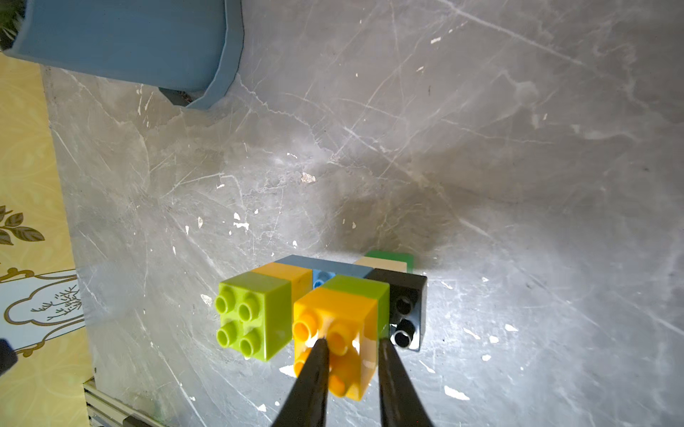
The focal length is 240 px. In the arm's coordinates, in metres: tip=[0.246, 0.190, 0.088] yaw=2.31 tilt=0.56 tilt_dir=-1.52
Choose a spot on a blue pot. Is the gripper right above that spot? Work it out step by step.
Blue pot: pixel (169, 45)
Going straight down, the gripper lands at: (352, 350)
Offset right in the picture ≈ -0.179 m
Offset up in the picture ≈ 0.160 m
Picture right, in the arm's axes = (cos(yaw), sin(yaw)) = (cos(2.31), sin(2.31)) = (-0.674, 0.739)
Picture up, in the arm's axes = (-sin(yaw), cos(yaw)) = (-0.739, -0.674)
Move = offset right × picture right + offset up × picture up = -0.179 × (-0.674, 0.739) + 0.160 × (-0.739, -0.674) = (0.002, -0.240) m
Target = tip + move = (0.246, 0.190) + (0.002, -0.240) = (0.248, -0.050) m
Length of the move = √(0.002² + (-0.240)²) = 0.240 m
Lined up (within 0.02 m)? 0.240 ≥ 0.02, so no
